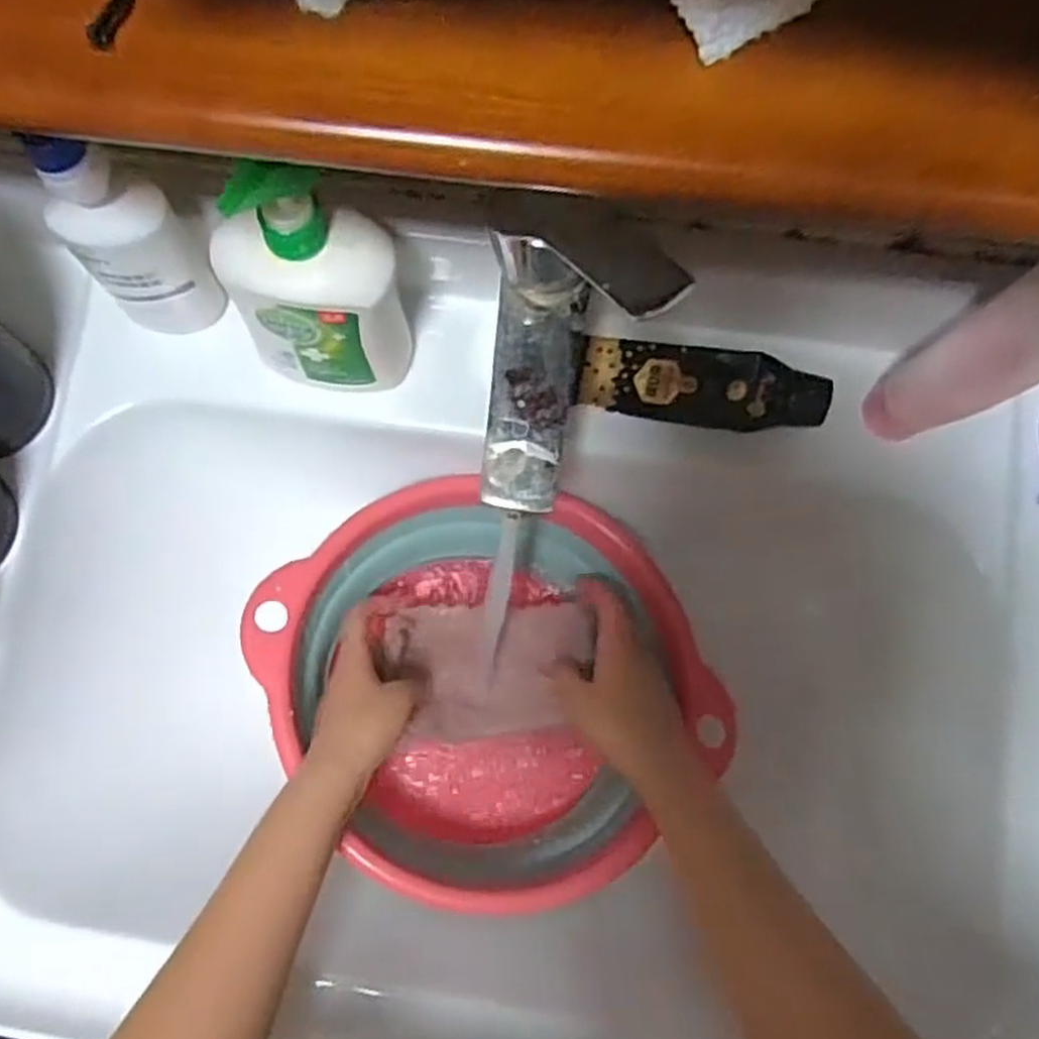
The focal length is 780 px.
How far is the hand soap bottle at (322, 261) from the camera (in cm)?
41.9
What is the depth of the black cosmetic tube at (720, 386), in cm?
48.1
